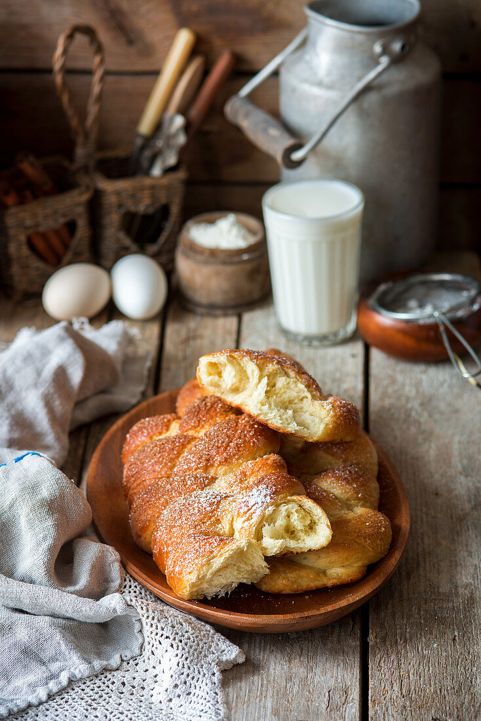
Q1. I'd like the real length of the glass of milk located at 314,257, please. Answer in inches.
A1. Around 5.6 inches.

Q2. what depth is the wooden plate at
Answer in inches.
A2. Around 28.8 inches.

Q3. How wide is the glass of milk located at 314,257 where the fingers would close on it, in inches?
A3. Around 3.1 inches.

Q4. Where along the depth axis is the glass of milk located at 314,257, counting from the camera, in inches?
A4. Around 38.2 inches.

